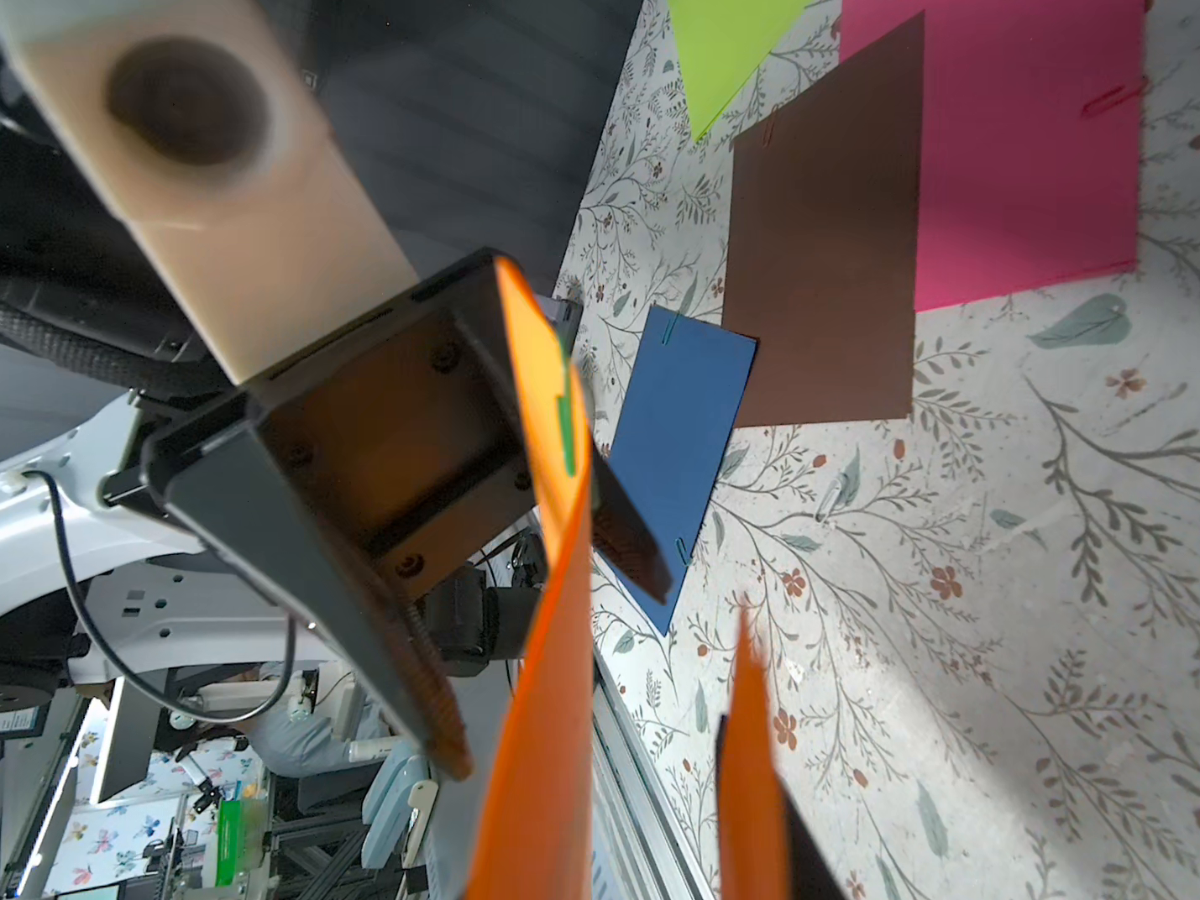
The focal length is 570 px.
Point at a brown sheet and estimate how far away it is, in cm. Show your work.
Location: (828, 159)
Endpoints: (814, 422), (827, 73)
Span in the image = √((827 − 814)² + (422 − 73)²) = 349 px
Actual span ≈ 20.9 cm
Distance = focal length × actual span ÷ span in the image = 570 × 20.9 ÷ 349 = 34.1 cm
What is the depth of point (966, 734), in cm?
23.6
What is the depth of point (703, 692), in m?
0.372
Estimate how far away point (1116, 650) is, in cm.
20.0
